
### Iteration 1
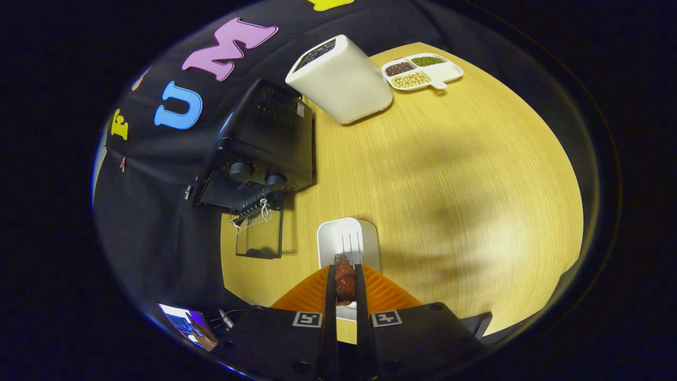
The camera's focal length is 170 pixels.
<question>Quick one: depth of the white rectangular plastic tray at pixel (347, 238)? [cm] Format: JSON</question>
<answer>{"estimate_cm": 23.8}</answer>
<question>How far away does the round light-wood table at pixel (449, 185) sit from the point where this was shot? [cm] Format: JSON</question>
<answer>{"estimate_cm": 18.3}</answer>

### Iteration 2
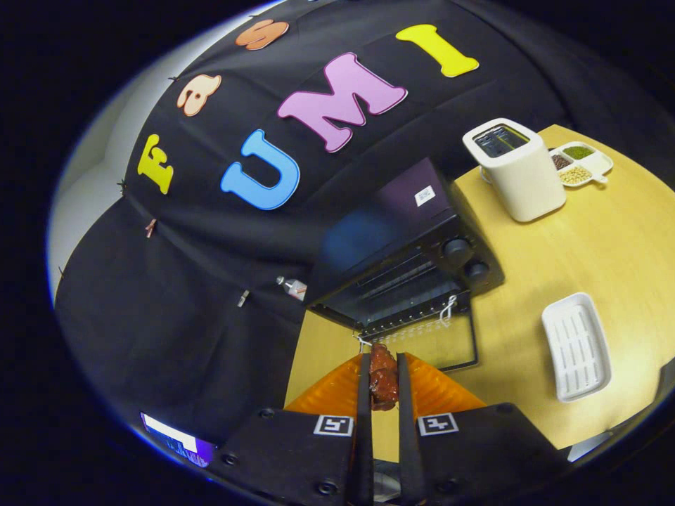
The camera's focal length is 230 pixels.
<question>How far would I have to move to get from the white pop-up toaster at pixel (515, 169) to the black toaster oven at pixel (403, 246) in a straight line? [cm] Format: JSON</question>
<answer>{"estimate_cm": 22.9}</answer>
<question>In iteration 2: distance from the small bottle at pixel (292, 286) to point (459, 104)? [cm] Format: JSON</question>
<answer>{"estimate_cm": 88.1}</answer>

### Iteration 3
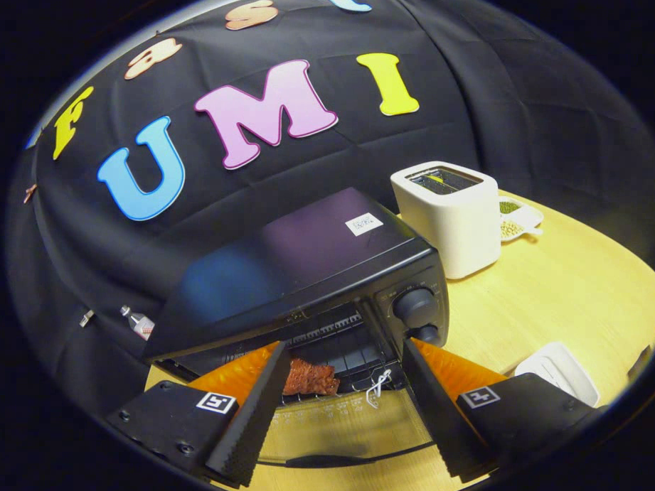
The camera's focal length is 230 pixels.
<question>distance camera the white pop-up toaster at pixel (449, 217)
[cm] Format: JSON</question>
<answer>{"estimate_cm": 28.1}</answer>
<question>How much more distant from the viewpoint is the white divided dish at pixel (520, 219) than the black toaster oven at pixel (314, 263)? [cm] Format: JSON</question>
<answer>{"estimate_cm": 15.3}</answer>

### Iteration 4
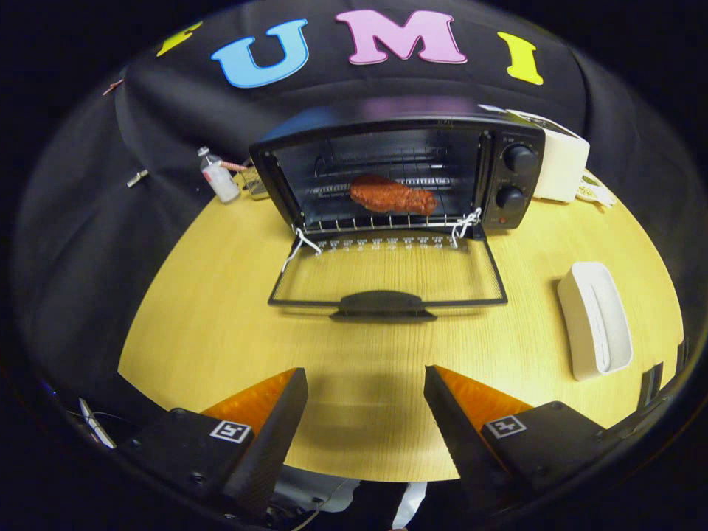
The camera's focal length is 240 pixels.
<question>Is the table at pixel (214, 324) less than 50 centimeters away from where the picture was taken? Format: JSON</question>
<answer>{"estimate": true}</answer>
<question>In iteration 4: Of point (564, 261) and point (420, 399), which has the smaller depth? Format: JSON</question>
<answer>{"estimate": "point (420, 399)"}</answer>

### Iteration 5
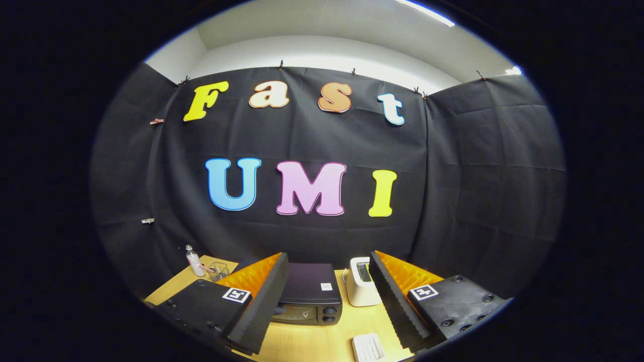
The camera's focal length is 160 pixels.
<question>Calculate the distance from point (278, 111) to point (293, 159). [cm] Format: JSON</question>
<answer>{"estimate_cm": 35.4}</answer>
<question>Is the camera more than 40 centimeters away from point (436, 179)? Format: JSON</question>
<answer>{"estimate": true}</answer>
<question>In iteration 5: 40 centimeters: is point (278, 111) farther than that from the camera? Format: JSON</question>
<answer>{"estimate": true}</answer>
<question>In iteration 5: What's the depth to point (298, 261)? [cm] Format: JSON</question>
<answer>{"estimate_cm": 87.2}</answer>
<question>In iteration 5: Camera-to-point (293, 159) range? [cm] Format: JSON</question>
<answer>{"estimate_cm": 87.0}</answer>
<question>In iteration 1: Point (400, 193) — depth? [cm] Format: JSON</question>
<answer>{"estimate_cm": 22.1}</answer>
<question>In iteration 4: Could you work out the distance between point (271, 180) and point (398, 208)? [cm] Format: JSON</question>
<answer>{"estimate_cm": 16.1}</answer>
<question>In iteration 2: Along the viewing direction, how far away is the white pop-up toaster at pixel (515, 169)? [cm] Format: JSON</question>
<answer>{"estimate_cm": 24.7}</answer>
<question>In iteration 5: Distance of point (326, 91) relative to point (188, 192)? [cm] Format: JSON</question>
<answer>{"estimate_cm": 110.9}</answer>
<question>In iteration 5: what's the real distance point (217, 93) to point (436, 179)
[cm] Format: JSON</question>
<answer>{"estimate_cm": 165.9}</answer>
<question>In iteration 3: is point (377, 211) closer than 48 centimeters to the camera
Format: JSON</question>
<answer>{"estimate": true}</answer>
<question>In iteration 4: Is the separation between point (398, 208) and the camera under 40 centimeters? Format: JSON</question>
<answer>{"estimate": true}</answer>
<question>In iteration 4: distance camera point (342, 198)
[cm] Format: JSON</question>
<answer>{"estimate_cm": 38.4}</answer>
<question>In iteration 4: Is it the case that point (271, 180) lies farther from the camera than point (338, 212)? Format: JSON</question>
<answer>{"estimate": false}</answer>
